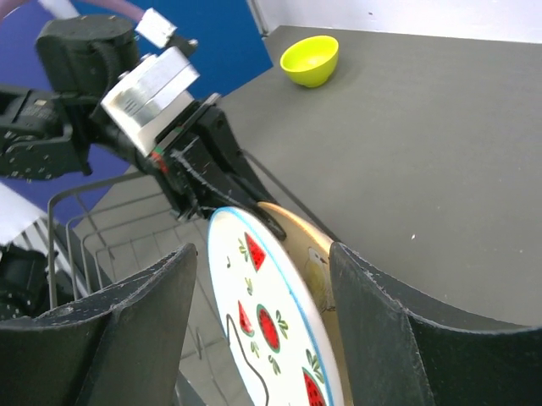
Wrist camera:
Question: Is the white plate at pixel 269,316 located up or down from the tan plate at pixel 307,245, as seen in the picture?
Answer: down

Question: Is the tan plate at pixel 307,245 located left or right of the gripper in the camera view?
Answer: right

Question: Assess: does a 10 centimeters forward motion of the gripper leave the fingertips short of the tan plate at pixel 307,245?
Answer: no

